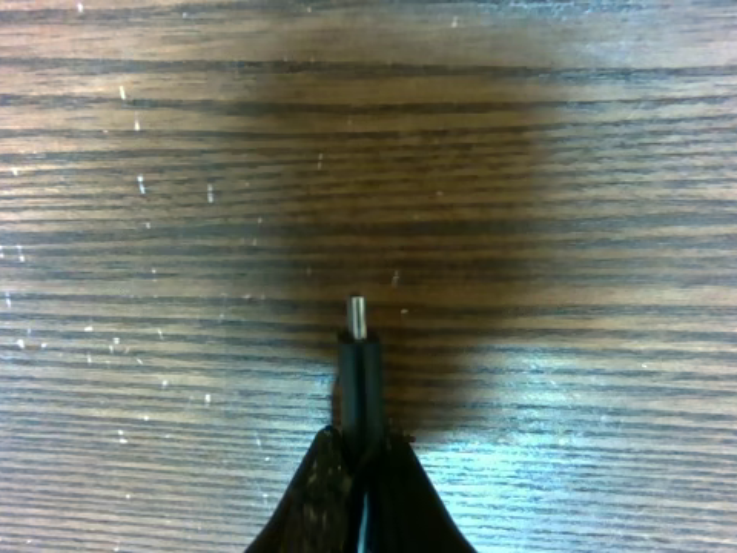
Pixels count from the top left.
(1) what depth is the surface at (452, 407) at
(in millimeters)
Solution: 96 millimeters.
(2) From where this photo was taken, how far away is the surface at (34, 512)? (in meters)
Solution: 0.12 meters.
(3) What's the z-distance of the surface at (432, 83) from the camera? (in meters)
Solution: 0.08 meters.
